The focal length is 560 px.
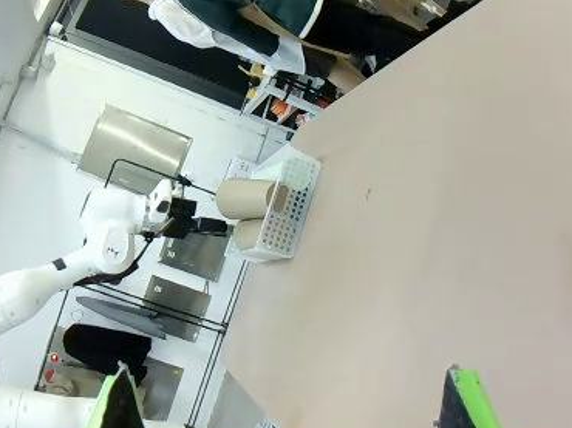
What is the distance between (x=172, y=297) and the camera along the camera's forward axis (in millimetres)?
4372

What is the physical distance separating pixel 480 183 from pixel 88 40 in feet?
14.250

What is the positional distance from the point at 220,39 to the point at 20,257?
2685 mm

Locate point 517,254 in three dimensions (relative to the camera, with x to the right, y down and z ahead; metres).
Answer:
(0.189, 0.033, 0.434)

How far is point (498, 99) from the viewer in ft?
1.758

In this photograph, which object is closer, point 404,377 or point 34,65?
point 404,377

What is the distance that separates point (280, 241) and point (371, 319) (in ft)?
1.336

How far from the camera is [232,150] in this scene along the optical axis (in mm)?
4563

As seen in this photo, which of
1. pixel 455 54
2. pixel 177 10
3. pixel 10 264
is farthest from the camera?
pixel 10 264

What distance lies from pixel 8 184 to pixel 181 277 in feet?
5.184

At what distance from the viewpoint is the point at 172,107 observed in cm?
444.3

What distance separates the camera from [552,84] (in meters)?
0.457

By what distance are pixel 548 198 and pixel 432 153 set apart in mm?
235

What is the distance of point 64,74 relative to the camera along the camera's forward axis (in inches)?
165.36

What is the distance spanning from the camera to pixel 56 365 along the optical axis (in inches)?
159.68

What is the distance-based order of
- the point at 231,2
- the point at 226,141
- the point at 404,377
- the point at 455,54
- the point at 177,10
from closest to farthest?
the point at 404,377 → the point at 455,54 → the point at 231,2 → the point at 177,10 → the point at 226,141

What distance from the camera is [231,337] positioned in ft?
4.064

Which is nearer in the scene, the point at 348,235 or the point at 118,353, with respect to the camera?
the point at 348,235

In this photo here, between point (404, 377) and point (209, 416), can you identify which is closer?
point (404, 377)

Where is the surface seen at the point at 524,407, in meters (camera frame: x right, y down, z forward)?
(0.170, 0.137, 0.359)

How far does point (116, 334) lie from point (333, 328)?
3773 mm

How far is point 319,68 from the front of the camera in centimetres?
266.4

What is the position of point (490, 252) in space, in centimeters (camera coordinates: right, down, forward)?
(17.9, 3.4, 47.0)
